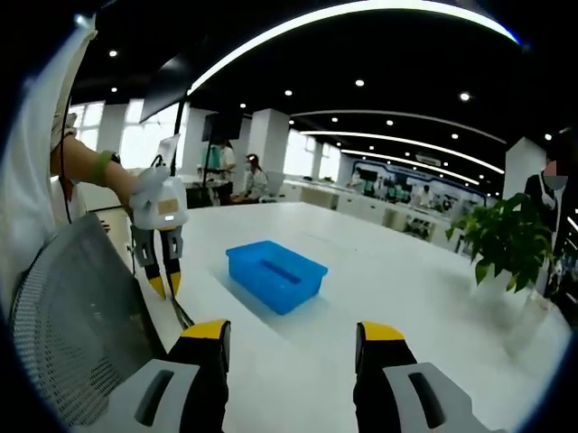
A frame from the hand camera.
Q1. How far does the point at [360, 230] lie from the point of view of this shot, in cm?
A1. 88.3 cm

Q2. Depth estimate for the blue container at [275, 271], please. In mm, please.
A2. 409 mm

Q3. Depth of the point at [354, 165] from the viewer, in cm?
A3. 572.7 cm

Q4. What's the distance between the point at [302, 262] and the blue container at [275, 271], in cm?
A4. 6.8 cm

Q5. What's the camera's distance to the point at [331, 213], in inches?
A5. 47.0 in

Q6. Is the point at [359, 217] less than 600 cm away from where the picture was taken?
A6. yes

